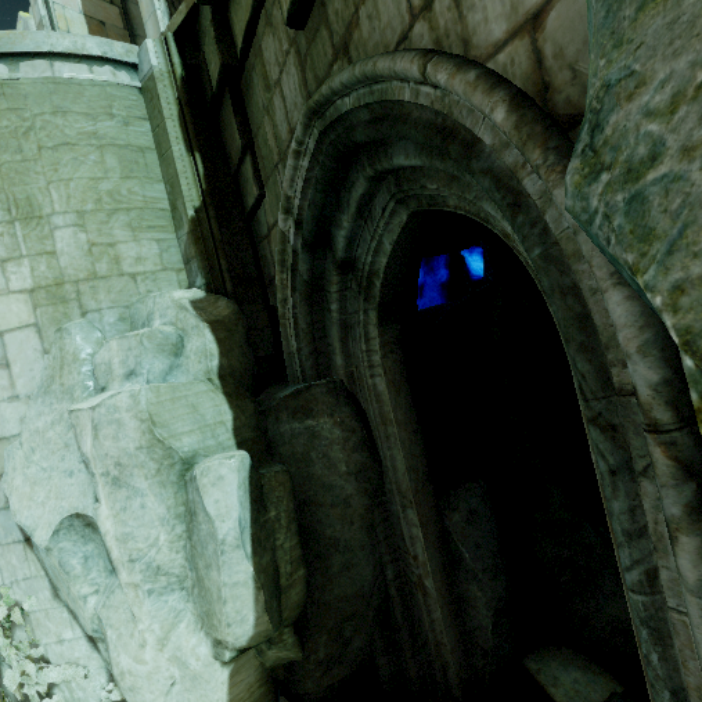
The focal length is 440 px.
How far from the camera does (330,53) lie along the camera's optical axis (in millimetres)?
3324

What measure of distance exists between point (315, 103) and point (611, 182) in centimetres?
275

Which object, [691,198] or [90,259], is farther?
[90,259]

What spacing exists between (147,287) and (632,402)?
16.2 feet

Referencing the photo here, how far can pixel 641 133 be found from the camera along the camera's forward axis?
1.21 m

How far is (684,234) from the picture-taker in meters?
1.07

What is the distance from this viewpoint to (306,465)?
485 cm

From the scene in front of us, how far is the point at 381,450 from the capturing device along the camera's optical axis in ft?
16.5

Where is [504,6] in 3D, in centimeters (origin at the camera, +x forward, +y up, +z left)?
(203, 149, -66)

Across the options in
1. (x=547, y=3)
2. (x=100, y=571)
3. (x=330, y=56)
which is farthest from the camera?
(x=100, y=571)

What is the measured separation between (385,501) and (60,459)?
3.57m

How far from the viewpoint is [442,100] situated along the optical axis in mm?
2414

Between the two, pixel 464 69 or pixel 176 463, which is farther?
pixel 176 463

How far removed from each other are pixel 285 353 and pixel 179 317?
1290mm

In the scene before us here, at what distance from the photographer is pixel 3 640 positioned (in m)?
4.43

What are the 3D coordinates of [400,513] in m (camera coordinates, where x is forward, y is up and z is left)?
(5.01, -1.85, -0.55)

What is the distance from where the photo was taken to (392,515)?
511 centimetres

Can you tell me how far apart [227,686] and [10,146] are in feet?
20.3

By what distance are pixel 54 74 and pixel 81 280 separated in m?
2.39

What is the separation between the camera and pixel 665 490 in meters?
1.69

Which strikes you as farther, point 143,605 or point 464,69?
point 143,605

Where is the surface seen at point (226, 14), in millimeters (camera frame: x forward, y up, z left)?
(4851, 3631, 1371)

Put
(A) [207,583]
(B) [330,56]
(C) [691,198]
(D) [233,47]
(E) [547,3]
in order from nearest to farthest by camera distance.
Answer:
(C) [691,198]
(E) [547,3]
(B) [330,56]
(A) [207,583]
(D) [233,47]
